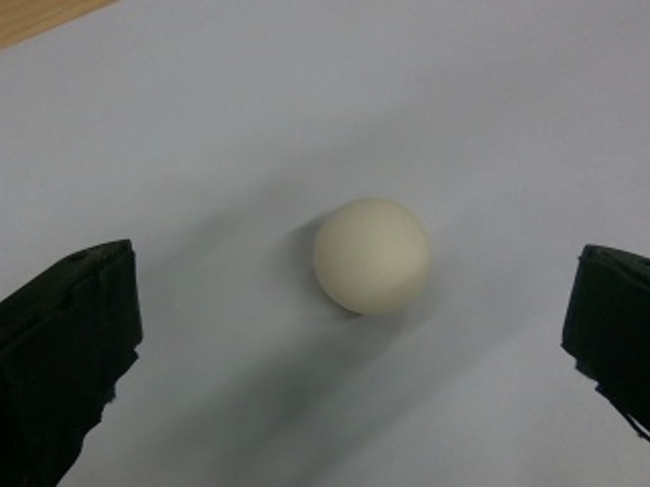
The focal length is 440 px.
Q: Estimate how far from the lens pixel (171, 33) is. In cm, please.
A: 20.9cm
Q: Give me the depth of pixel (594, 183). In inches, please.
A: 7.6in
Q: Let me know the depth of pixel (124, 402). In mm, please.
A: 149mm
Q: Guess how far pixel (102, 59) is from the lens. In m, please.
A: 0.201m
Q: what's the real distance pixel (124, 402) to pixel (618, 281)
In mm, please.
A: 148mm
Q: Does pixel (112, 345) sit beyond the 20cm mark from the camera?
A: No
